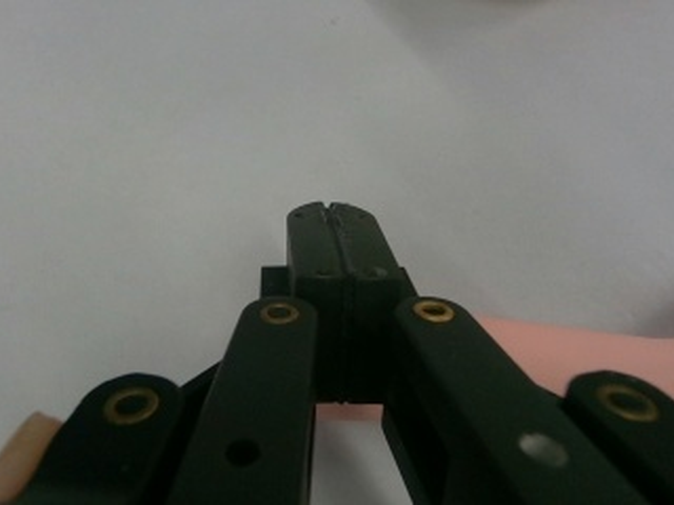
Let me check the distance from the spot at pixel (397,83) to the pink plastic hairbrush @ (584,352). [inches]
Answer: 4.0
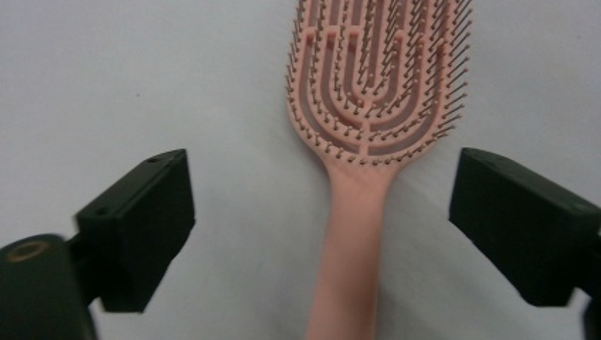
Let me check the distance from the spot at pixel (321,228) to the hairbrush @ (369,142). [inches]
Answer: 1.8
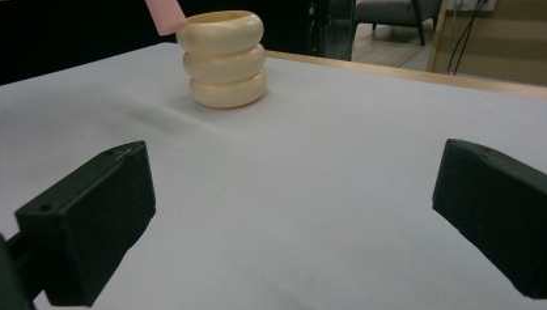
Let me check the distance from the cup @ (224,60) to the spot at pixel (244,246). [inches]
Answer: 8.5
